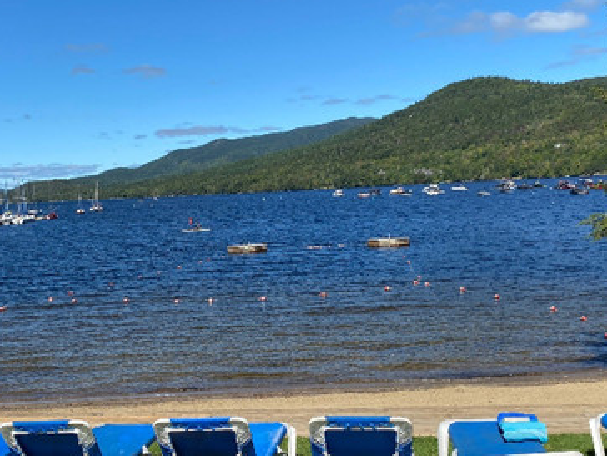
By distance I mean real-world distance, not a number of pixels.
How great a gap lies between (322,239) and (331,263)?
19.9 m

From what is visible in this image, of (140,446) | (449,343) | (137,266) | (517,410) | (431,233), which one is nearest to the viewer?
(140,446)

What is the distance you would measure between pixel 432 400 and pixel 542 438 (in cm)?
551

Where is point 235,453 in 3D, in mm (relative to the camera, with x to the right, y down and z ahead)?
(-511, 1705, 5492)

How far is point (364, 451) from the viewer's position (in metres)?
5.46

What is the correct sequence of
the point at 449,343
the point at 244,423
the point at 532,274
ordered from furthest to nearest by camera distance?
the point at 532,274
the point at 449,343
the point at 244,423

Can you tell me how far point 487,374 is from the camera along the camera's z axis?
1506 centimetres

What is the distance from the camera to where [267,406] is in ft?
36.7

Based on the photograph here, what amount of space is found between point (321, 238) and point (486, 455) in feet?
191

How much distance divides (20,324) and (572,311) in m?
17.4

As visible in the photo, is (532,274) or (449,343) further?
(532,274)

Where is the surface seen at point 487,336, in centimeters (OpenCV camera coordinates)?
(460, 274, 1891)

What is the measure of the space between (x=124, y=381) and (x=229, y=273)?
23.1 m

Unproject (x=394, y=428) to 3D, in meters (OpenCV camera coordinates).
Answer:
(0.64, 1.43, 5.27)

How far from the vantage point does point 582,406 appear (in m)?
9.85

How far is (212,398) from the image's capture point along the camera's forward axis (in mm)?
13347

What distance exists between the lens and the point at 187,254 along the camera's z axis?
52.5 meters

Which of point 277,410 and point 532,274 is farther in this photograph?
point 532,274

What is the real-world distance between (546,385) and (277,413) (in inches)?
227

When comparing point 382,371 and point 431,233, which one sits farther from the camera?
point 431,233

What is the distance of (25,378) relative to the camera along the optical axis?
52.1 ft

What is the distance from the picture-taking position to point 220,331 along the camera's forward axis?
20945 mm

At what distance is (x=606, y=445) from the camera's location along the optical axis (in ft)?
24.8
